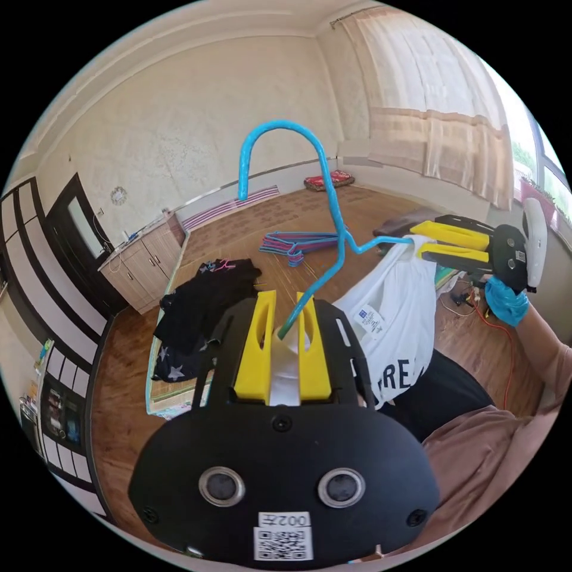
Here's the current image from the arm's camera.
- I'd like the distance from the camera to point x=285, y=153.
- approx. 187 cm
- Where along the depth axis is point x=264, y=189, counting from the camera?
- approx. 208 cm
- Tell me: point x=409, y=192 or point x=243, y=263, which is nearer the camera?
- point x=243, y=263
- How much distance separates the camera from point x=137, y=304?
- approx. 186 cm
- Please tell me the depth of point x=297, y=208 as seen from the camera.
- approx. 161 cm
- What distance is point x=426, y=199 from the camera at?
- approx. 120 cm
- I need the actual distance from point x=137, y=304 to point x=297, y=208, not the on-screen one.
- approx. 252 cm
